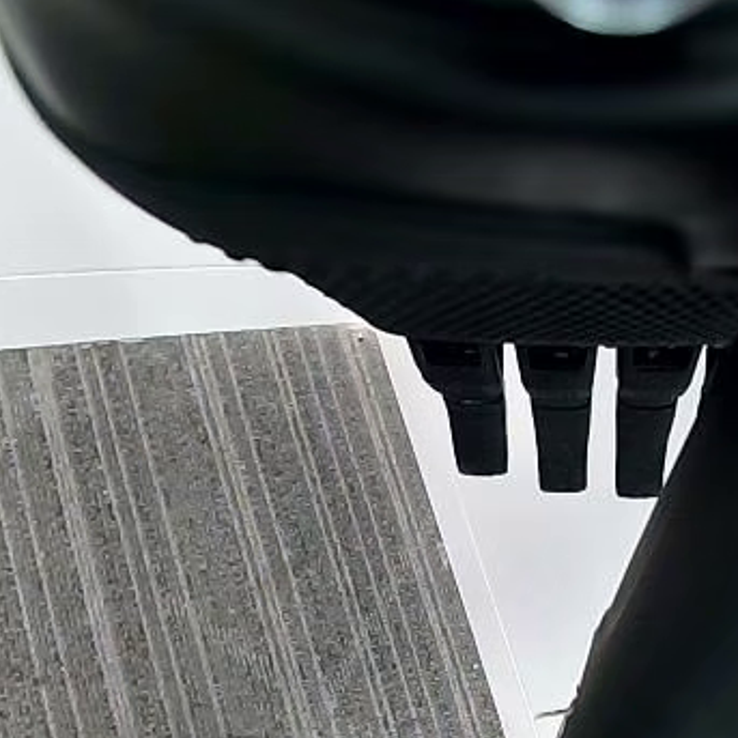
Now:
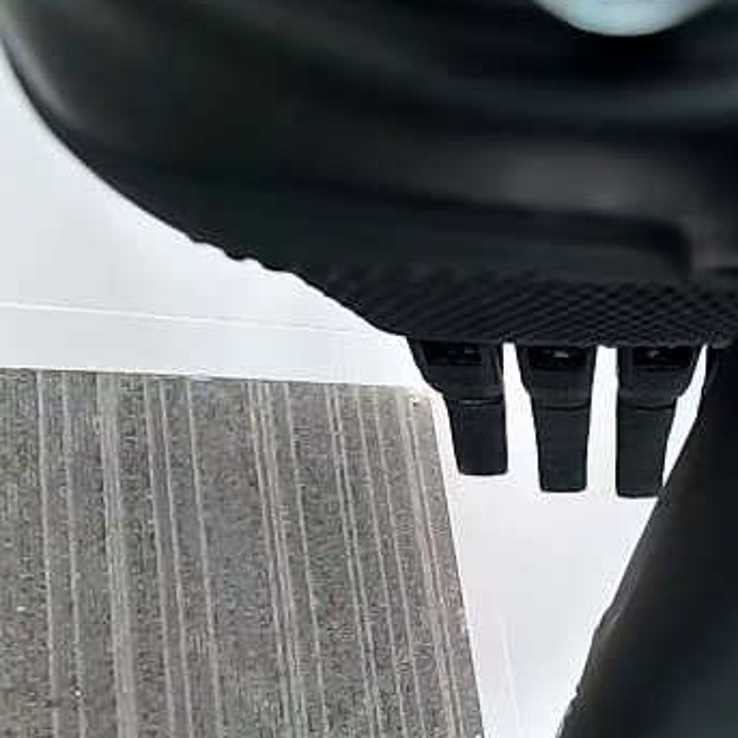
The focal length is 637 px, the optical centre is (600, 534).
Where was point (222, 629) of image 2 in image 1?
[197, 590]
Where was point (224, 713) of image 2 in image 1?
[213, 671]
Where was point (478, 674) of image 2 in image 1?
[467, 604]
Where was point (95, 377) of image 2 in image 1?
[26, 354]
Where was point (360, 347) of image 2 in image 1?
[286, 282]
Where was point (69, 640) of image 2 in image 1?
[45, 618]
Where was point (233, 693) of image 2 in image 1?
[219, 651]
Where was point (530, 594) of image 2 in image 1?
[493, 507]
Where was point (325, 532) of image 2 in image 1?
[287, 481]
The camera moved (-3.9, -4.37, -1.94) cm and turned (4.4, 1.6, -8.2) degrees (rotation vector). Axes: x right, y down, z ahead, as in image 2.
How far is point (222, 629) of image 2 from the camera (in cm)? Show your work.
Match in image 1: (197, 590)
Lens distortion: small
Corrected for the turn = (197, 590) rotated by (-4.4, -1.6, 8.2) degrees = (161, 580)
Shift in x = 161 − 222 = -61 px
Pixels from centre = 161 − 600 = -439 px
Depth = (focal length × move right − pixels from centre × move ahead) / shift = (637 × (-3.9) − (-439) × (-1.94)) / (-61) = (-2484.3 − 851.66) / (-61) = -3335.96 / (-61) = 54.7 cm
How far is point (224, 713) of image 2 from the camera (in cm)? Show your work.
Match in image 1: (213, 671)
Lens distortion: small
Corrected for the turn = (213, 671) rotated by (-4.4, -1.6, 8.2) degrees = (162, 666)
Shift in x = 162 − 224 = -62 px
Pixels from centre = 162 − 600 = -438 px
Depth = (focal length × move right − pixels from centre × move ahead) / shift = (637 × (-3.9) − (-438) × (-1.94)) / (-62) = (-2484.3 − 849.72) / (-62) = -3334.02 / (-62) = 53.8 cm
